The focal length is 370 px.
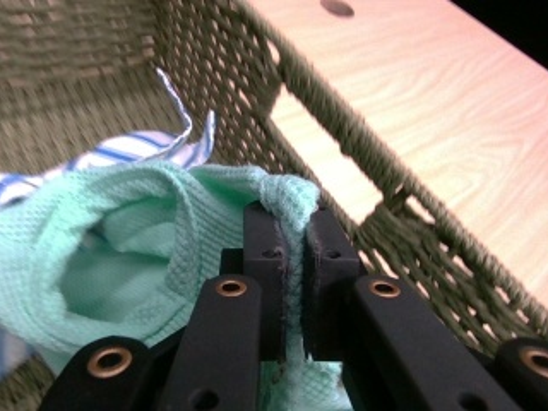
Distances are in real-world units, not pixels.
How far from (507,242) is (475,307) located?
216 mm

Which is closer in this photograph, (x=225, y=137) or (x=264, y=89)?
(x=264, y=89)

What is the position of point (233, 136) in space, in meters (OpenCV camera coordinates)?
(-0.028, -0.047, 0.251)

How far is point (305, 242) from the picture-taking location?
9.0 cm

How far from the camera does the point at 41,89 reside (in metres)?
0.269

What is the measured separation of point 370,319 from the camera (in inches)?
2.55

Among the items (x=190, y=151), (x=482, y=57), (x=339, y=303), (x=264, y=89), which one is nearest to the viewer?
(x=339, y=303)

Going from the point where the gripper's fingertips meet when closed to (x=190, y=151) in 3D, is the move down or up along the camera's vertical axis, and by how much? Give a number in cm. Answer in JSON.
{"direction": "up", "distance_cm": 4.8}

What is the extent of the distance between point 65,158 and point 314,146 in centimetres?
19.6

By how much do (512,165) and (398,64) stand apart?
17.2 cm

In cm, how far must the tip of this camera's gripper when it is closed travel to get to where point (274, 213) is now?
1.4

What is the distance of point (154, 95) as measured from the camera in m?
0.299

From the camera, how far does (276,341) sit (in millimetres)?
80

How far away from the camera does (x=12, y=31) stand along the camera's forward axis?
0.236 metres

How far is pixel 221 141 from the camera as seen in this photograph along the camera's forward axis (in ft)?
0.881

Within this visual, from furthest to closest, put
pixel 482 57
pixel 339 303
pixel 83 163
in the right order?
1. pixel 482 57
2. pixel 83 163
3. pixel 339 303

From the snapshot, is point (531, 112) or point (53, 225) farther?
point (531, 112)

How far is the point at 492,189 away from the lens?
14.39 inches

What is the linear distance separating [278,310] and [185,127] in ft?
0.769

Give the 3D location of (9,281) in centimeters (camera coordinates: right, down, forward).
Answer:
(-10.5, 3.0, 14.0)

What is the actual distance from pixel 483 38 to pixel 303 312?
0.637 m

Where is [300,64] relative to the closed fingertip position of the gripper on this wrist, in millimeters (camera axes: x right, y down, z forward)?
(10, -74, 62)

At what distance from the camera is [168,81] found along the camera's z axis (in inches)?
11.99

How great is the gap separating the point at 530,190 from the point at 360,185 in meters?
0.194

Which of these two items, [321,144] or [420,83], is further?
[420,83]

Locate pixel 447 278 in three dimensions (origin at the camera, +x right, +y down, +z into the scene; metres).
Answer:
(0.070, 0.029, 0.154)

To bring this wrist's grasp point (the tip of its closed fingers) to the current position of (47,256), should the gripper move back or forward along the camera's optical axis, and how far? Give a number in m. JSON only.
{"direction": "forward", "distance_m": 0.034}
